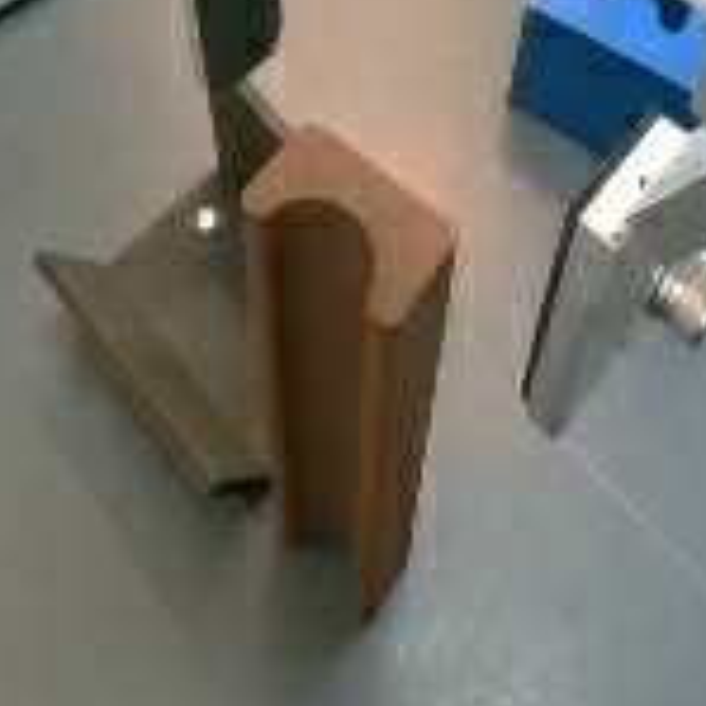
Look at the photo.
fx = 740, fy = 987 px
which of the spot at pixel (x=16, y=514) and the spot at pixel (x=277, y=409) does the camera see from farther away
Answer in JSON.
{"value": "spot at pixel (x=16, y=514)"}
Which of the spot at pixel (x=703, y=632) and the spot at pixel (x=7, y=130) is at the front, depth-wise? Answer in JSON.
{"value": "spot at pixel (x=703, y=632)"}
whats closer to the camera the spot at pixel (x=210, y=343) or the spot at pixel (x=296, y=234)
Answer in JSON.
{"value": "spot at pixel (x=296, y=234)"}
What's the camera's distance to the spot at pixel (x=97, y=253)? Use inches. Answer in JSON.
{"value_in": 14.3}
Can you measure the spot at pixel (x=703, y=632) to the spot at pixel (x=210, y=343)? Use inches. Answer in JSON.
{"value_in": 8.8}
